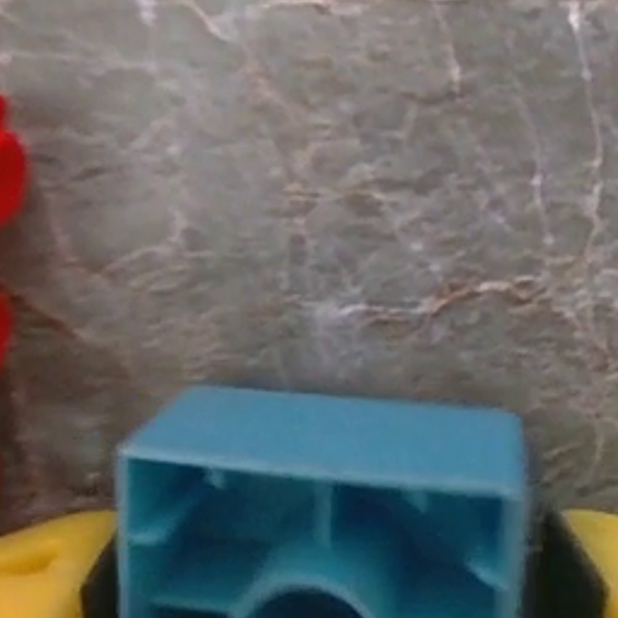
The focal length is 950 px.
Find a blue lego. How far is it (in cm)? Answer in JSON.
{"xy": [319, 510], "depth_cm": 7.4}
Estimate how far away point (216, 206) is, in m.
0.096
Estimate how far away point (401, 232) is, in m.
0.093
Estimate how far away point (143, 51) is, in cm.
9.6
